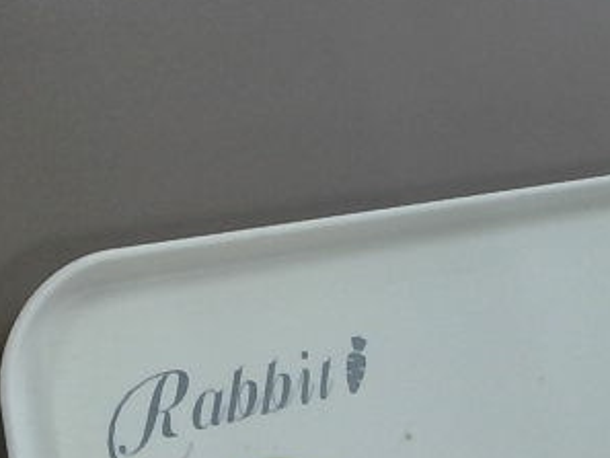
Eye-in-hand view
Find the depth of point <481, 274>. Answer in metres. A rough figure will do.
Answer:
0.33 m
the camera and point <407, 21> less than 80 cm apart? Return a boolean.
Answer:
true
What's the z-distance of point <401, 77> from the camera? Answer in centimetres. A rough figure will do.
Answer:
33 cm
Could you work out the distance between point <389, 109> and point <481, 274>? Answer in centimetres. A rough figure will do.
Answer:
6 cm
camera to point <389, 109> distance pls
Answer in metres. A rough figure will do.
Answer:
0.33 m
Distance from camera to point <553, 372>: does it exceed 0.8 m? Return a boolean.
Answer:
false
